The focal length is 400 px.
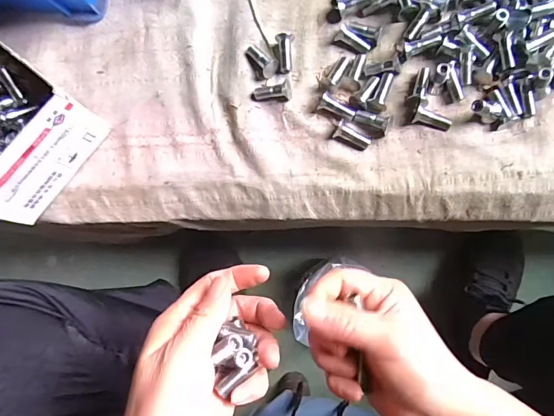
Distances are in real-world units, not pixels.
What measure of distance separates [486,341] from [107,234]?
580 mm

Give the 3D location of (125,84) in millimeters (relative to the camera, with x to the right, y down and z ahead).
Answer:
(-157, -130, 432)

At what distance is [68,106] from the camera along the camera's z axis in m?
0.363

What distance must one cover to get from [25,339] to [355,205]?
29.9cm

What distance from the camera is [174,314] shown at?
0.253 metres

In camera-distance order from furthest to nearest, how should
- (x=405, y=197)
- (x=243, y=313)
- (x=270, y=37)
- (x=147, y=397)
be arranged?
(x=270, y=37), (x=405, y=197), (x=243, y=313), (x=147, y=397)

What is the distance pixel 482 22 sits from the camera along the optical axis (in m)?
0.363

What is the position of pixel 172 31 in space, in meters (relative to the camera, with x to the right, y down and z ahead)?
(-0.110, -0.187, 0.432)

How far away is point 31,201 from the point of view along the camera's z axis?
1.319 ft

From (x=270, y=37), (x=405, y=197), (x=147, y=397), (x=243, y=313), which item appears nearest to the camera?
(x=147, y=397)

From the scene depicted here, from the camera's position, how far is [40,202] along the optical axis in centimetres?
41.3

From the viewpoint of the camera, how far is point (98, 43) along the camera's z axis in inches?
17.56

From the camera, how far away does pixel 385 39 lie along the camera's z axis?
1.280ft

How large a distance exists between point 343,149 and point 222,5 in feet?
0.688

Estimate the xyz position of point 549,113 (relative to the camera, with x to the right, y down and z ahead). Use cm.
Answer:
(24.9, -8.6, 34.4)

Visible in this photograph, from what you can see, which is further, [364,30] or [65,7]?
[65,7]

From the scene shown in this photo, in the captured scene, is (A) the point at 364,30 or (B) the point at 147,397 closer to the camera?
(B) the point at 147,397

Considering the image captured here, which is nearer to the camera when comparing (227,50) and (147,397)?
(147,397)

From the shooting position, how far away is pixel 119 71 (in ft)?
1.430

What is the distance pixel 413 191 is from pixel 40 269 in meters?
0.693

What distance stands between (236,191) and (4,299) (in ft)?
0.709

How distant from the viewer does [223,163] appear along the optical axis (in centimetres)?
39.7

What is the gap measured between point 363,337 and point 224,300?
3.45 inches
